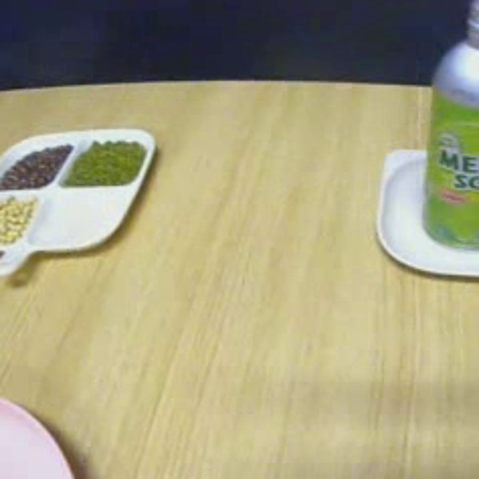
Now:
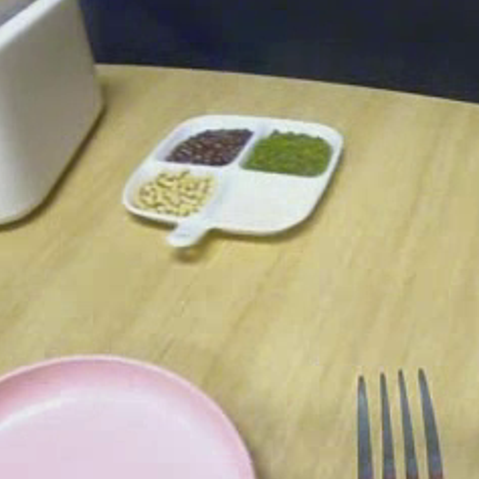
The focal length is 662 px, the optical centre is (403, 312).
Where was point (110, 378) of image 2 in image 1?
out of view
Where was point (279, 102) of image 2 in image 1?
[102, 111]
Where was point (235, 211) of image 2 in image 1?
[55, 230]
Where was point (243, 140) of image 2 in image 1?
[64, 157]
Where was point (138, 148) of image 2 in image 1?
out of view
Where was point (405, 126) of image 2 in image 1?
[221, 116]
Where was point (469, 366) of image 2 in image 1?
[277, 351]
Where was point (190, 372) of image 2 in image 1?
[21, 394]
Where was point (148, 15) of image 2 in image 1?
out of view
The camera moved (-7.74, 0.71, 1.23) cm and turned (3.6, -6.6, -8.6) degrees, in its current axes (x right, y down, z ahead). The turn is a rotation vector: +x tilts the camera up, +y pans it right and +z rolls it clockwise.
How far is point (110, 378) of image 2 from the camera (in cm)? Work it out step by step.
In image 1: out of view, so can't triangulate
Depth by eye ~ 35.3 cm
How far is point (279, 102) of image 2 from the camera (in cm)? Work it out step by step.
In image 1: (102, 111)
Lens distortion: too large to triangulate
Depth by eye ~ 63.6 cm
